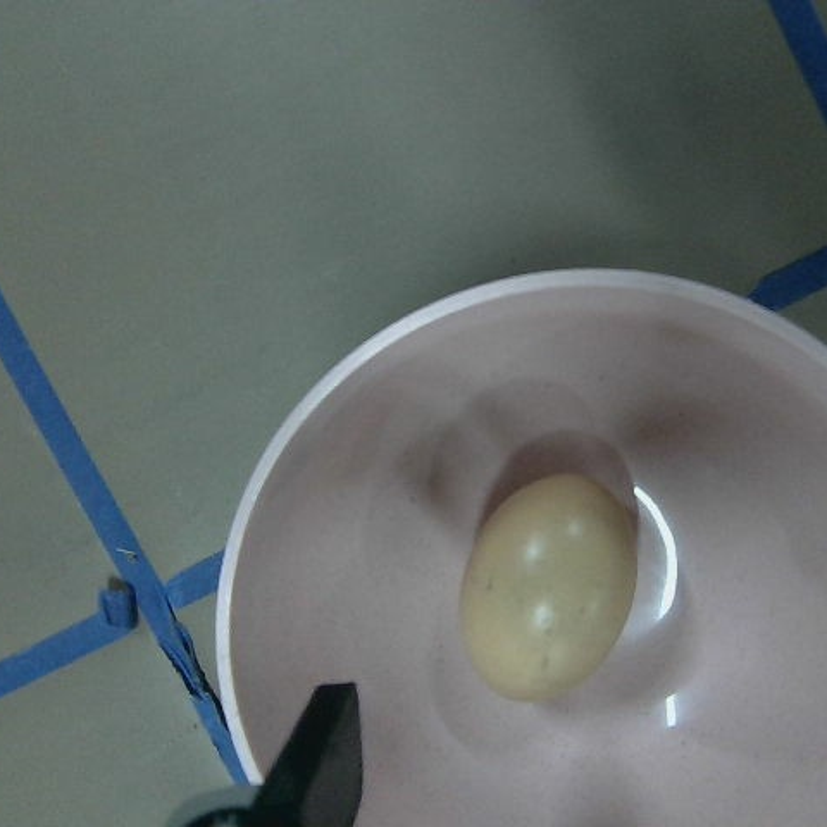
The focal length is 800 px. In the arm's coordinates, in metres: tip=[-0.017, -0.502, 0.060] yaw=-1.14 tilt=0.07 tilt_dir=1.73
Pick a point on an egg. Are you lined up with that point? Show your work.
Egg: pixel (552, 569)
Spot straight below the gripper: (592, 652)
Gap right in the picture ≈ -0.009 m
Gap up in the picture ≈ 0.019 m
Picture right, in the arm's axes = (cos(yaw), sin(yaw)) = (cos(-1.14), sin(-1.14)) = (0.418, -0.909)
Picture up, in the arm's axes = (-sin(yaw), cos(yaw)) = (0.909, 0.418)
Move = gap right · picture right + gap up · picture up = -0.009 · (0.418, -0.909) + 0.019 · (0.909, 0.418) = (0.014, 0.016) m
Target = tip + move = (-0.017, -0.502) + (0.014, 0.016) = (-0.003, -0.486) m
Length of the move = √(0.014² + 0.016²) = 0.021 m
Lined up (within 0.02 m)? 0.021 ≥ 0.02, so no
